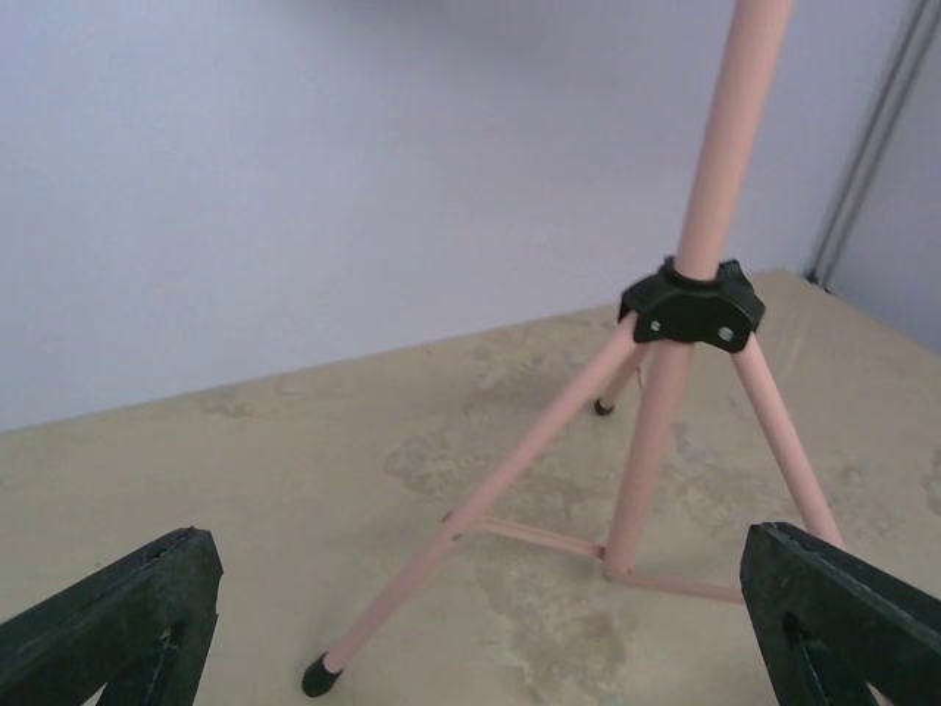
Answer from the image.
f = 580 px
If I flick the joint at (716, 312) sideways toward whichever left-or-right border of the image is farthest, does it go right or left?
left

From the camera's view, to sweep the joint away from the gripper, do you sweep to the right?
yes

